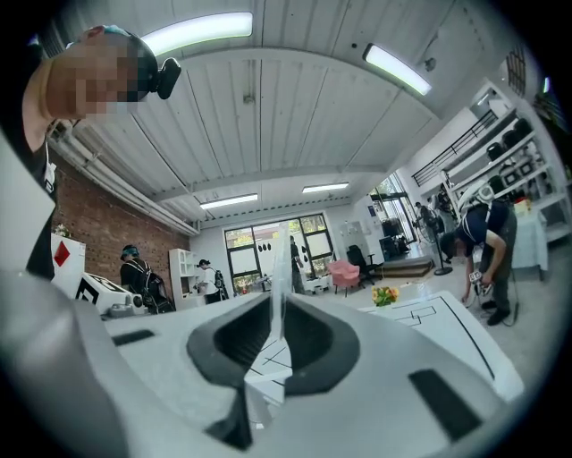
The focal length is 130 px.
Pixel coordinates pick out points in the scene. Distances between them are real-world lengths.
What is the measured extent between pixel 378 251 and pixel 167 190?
587.6 centimetres

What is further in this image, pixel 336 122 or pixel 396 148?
pixel 396 148

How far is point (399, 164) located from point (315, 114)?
2607 millimetres

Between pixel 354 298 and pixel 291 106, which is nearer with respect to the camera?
pixel 291 106

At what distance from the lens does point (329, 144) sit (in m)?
2.116

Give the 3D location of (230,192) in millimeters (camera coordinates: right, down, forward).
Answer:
(-1183, -801, 2896)

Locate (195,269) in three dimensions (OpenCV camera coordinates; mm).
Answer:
(-2380, 1135, 3241)

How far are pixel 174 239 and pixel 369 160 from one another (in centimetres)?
528.6

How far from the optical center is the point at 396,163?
255.7 centimetres

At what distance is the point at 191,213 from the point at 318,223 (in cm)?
375.3

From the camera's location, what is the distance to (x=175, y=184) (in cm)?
214.6

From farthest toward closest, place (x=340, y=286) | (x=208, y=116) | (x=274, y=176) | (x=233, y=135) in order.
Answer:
(x=340, y=286) > (x=274, y=176) > (x=233, y=135) > (x=208, y=116)

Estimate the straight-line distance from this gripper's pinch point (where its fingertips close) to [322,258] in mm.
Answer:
4133

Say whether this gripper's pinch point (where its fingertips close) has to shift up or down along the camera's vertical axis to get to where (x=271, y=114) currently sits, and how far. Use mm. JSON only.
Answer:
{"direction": "up", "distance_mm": 1505}

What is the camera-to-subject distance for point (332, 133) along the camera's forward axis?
1.878 metres

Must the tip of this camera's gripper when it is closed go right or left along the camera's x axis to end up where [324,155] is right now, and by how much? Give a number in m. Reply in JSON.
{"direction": "right", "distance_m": 0.830}

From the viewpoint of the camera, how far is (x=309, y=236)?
411.4 centimetres

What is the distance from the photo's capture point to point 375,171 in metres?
2.921

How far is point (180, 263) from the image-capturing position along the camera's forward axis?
8.648ft

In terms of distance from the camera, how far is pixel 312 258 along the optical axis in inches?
155.47

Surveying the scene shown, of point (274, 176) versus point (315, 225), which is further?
point (315, 225)

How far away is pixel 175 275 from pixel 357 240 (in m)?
5.087

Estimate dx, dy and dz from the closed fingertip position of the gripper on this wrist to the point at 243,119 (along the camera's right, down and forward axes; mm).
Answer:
(-488, -1437, 1308)

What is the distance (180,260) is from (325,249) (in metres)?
3.955

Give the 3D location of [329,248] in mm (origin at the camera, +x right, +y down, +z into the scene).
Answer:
(1458, 625, 4054)

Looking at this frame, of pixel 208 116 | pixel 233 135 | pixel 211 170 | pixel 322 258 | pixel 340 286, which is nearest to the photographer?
pixel 208 116

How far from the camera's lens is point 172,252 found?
104.01 inches
